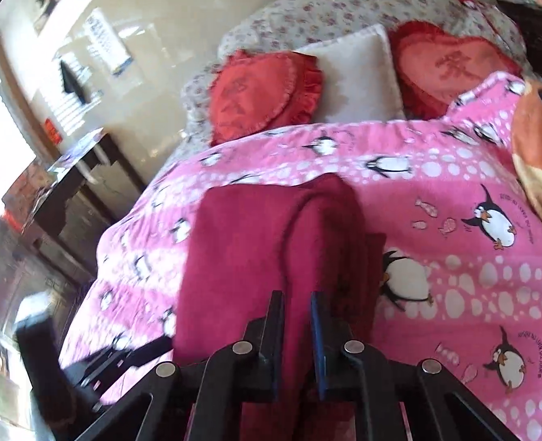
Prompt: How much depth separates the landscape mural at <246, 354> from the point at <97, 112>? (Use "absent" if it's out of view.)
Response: absent

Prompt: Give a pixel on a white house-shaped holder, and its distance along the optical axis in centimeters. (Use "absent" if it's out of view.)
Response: absent

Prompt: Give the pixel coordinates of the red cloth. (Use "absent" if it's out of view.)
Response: <267, 240>

